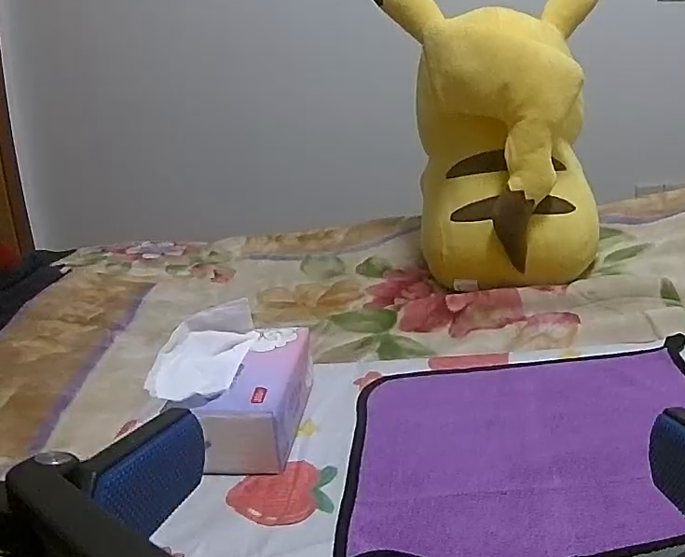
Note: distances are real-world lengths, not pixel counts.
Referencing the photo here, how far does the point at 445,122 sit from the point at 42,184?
5.038 feet

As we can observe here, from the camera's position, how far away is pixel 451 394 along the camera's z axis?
584 mm

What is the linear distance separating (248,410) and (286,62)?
4.794ft

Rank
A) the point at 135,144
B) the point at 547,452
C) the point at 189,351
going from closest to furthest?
the point at 547,452 < the point at 189,351 < the point at 135,144

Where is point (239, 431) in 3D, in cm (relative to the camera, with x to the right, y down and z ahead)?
(-7.7, 11.1, 49.8)

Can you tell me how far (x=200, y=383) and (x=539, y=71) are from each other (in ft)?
1.72

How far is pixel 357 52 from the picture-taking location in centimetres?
176.6

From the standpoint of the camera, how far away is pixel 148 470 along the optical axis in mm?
122

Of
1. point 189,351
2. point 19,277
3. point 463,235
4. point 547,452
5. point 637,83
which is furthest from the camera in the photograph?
point 637,83

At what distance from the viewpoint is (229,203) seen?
1937 mm

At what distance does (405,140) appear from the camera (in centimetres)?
183.2

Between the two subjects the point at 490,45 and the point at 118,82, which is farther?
the point at 118,82

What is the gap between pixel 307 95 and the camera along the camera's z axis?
71.48 inches

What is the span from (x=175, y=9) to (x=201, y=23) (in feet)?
0.29

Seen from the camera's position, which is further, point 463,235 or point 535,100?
point 463,235

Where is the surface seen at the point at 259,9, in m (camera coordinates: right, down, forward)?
(-0.235, -0.709, 1.750)

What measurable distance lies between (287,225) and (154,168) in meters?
0.42

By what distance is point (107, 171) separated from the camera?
6.360 feet

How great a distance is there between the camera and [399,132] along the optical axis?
71.89 inches

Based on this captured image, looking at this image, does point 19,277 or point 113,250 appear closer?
point 19,277

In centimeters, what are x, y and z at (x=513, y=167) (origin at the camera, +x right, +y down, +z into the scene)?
(19.8, -13.0, 78.8)

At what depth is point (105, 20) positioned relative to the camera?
178.8 centimetres

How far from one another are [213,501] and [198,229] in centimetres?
155.3
